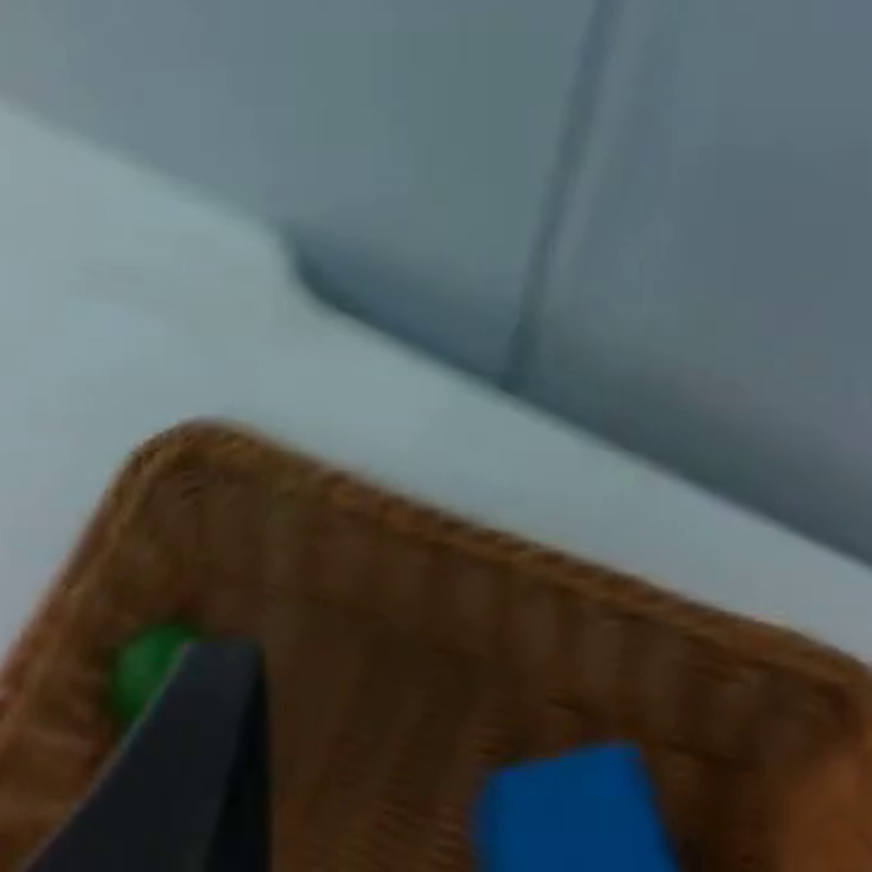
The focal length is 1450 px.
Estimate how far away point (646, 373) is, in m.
0.642
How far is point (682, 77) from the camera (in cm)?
51.2
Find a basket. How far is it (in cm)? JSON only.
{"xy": [443, 651], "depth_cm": 56.0}
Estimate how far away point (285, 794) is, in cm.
52.5
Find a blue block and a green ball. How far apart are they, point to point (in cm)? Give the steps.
Blue block: at (576, 811), depth ≈ 46.8 cm
Green ball: at (139, 670), depth ≈ 51.1 cm
Gap across the image ≈ 15.0 cm
Depth gap = 51.1 − 46.8 = 4.3 cm
Straight-line distance = √(gap across the image² + depth gap²) = √(15.0² + 4.3²) = 15.6 cm
